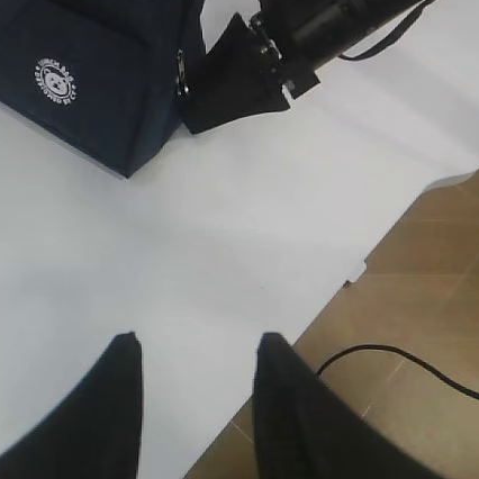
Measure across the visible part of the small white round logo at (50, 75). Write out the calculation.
Actual size ~ 3.2 cm
Opposite edges: (39, 61), (71, 101)
Size in pixels = sqrt((71 - 39)**2 + (101 - 61)**2) = 51 px
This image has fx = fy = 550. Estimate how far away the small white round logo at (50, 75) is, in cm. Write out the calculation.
Depth = focal length * actual size / size in pixels = 550 * 3.2 / 51 = 34.5 cm
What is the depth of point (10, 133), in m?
0.45
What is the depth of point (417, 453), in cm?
108.9
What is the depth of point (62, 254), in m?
0.40
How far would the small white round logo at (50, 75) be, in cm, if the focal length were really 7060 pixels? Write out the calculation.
Depth = focal length * actual size / size in pixels = 7060 * 3.2 / 51 = 443.0 cm
